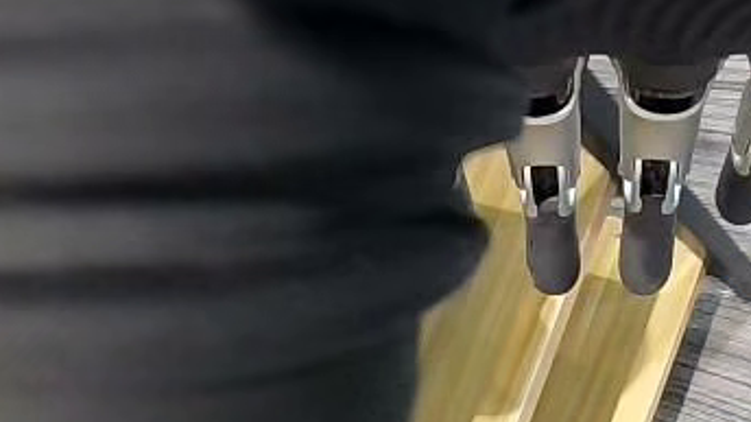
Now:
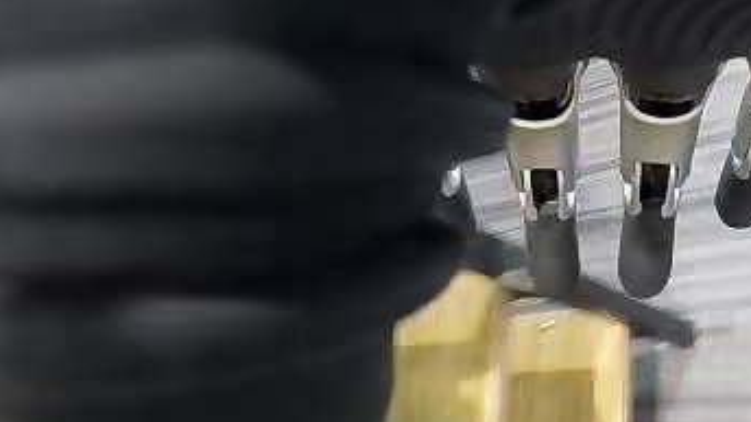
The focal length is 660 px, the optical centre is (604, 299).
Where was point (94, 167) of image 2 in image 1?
on the gripper
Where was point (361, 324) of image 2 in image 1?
on the gripper
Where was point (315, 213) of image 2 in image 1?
on the gripper
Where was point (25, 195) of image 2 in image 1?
on the gripper
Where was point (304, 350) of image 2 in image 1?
on the gripper
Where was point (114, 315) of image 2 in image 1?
on the gripper
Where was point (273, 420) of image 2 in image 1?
on the gripper
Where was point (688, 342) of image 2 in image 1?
out of view
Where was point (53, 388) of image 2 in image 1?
on the gripper
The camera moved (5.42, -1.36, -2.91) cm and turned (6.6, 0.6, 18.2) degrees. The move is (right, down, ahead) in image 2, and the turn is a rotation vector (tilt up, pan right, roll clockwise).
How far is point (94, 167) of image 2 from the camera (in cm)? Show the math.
In image 1: it moves with the camera, so can't triangulate
Depth ≈ 3.8 cm
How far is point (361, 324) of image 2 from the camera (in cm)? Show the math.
In image 1: it moves with the camera, so can't triangulate
Depth ≈ 5.3 cm
